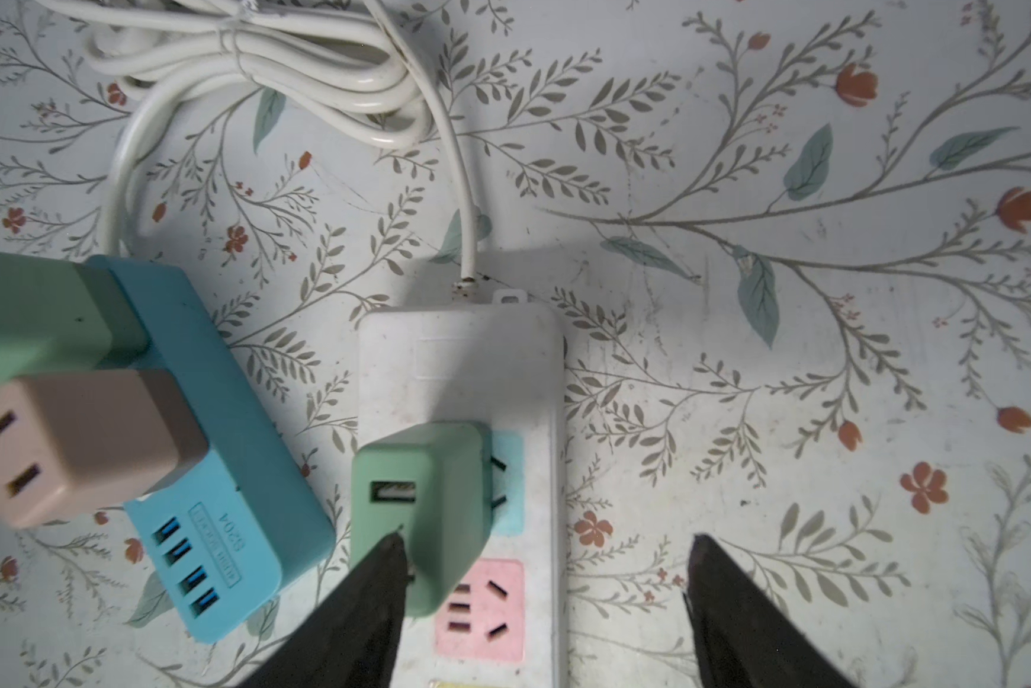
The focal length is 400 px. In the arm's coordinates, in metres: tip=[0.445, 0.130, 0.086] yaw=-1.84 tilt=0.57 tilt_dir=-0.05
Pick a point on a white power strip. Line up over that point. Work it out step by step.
White power strip: at (463, 361)
Where the gripper would land: (564, 489)
Offset right in the image ≈ -0.036 m
Offset up in the image ≈ 0.044 m
Image right, in the arm's axes = (cos(yaw), sin(yaw)) = (cos(-1.84), sin(-1.84)) = (-0.266, -0.964)
Image up, in the arm's axes = (-sin(yaw), cos(yaw)) = (0.964, -0.266)
Move = offset right × image right + offset up × image up = -0.036 × (-0.266, -0.964) + 0.044 × (0.964, -0.266) = (0.052, 0.023) m
Target = tip + move = (0.445, 0.130) + (0.052, 0.023) = (0.497, 0.153) m
Distance to move = √(0.052² + 0.023²) = 0.057 m
Lined up before the move (within 0.02 m)? 0.057 ≥ 0.02, so no
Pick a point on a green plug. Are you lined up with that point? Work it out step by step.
Green plug: at (84, 314)
Where the gripper would land: (564, 489)
Offset right in the image ≈ -0.176 m
Offset up in the image ≈ 0.061 m
Image right, in the arm's axes = (cos(yaw), sin(yaw)) = (cos(-1.84), sin(-1.84)) = (-0.266, -0.964)
Image up, in the arm's axes = (-sin(yaw), cos(yaw)) = (0.964, -0.266)
Move = offset right × image right + offset up × image up = -0.176 × (-0.266, -0.964) + 0.061 × (0.964, -0.266) = (0.106, 0.153) m
Target = tip + move = (0.445, 0.130) + (0.106, 0.153) = (0.551, 0.283) m
Distance to move = √(0.106² + 0.153²) = 0.186 m
Lined up (within 0.02 m)? 0.186 ≥ 0.02, so no
